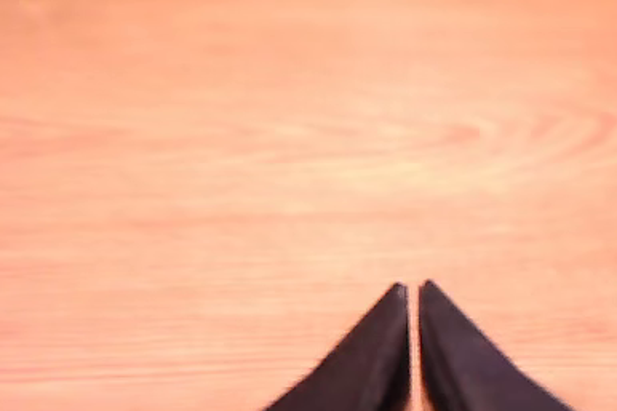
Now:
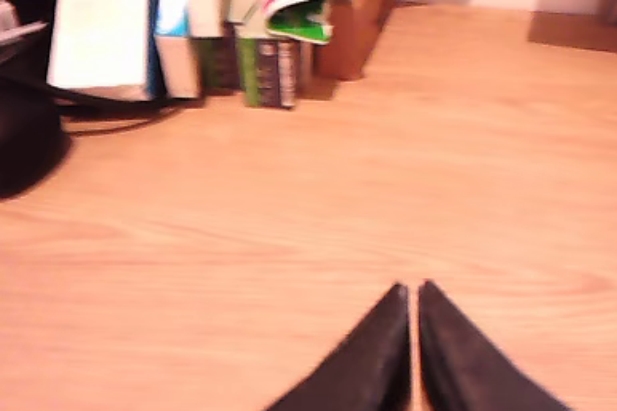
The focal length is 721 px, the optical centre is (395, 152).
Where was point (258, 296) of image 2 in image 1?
[86, 185]
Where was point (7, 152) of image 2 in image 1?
out of view
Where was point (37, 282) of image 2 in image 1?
out of view
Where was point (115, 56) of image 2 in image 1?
out of view
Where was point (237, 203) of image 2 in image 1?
[58, 85]
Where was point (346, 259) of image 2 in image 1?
[188, 135]
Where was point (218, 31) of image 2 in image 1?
out of view
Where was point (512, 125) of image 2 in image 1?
out of view
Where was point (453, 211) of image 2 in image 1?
[308, 72]
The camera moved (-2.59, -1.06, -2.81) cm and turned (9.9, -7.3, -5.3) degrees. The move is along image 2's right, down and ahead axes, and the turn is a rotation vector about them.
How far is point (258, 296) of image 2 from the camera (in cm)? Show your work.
Same point in image 1: (86, 185)
Lens distortion: small
With the camera's turn undone = (86, 185) rotated by (-9.9, 7.3, 5.3) degrees = (178, 284)
Shift in x = 178 − 258 = -80 px
Pixels from centre = 178 − 395 = -217 px
Depth = (focal length × move right − pixels from centre × move ahead) ÷ shift = (721 × (-2.59) − (-217) × (-2.81)) ÷ (-80) = (-1867.39 − 609.77) ÷ (-80) = -2477.16 ÷ (-80) = 31.0 cm
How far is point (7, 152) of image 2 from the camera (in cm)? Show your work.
Same point in image 1: out of view, so can't triangulate
Depth ≈ 35.5 cm
